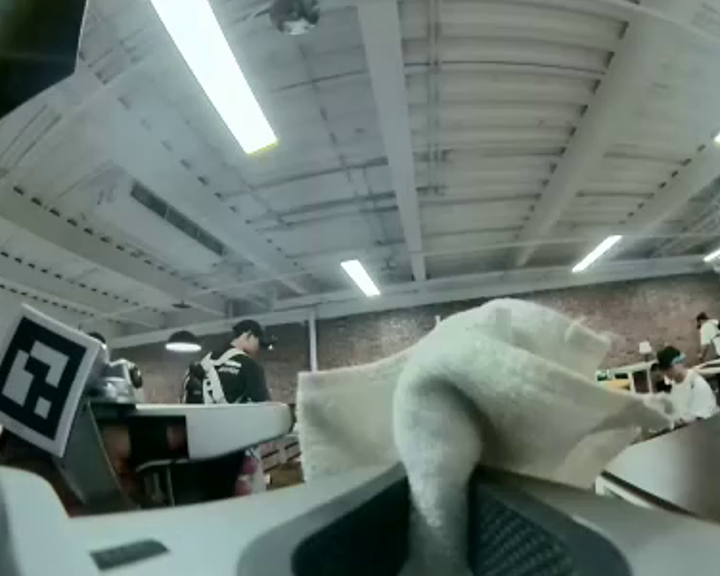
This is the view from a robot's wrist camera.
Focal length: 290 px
* **the surface at (498, 226)–the surface at (477, 265) distance:** 0.96 m
* **further back: the surface at (255, 144) or the surface at (355, 221):** The surface at (355, 221)
* **farther from lens, the surface at (219, 278) or the surface at (345, 199):** The surface at (219, 278)
* **sensor-to-surface at (477, 265) distance:** 4.22 m
* **distance between the surface at (395, 320) and the surface at (219, 278):** 2.79 m
* **distance between the surface at (255, 144) and the surface at (355, 221):** 1.82 m
* **the surface at (498, 226) camera depth:** 3.37 m
* **depth reading for the surface at (395, 320):** 4.58 m
